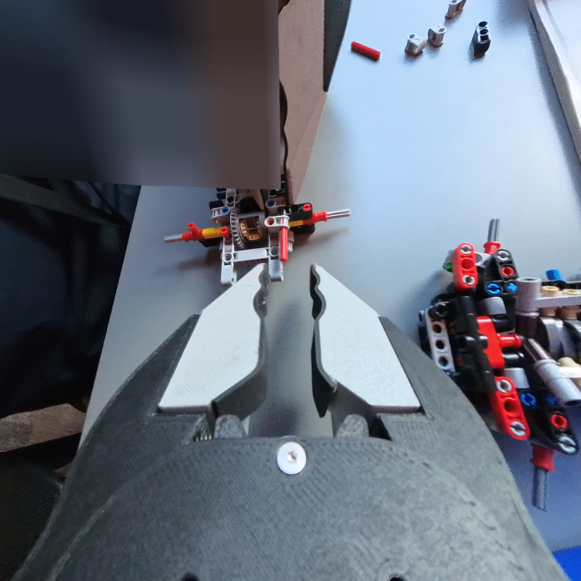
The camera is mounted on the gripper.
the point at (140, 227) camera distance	221 millimeters
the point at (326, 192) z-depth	184 millimeters
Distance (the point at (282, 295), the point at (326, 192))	86 millimeters
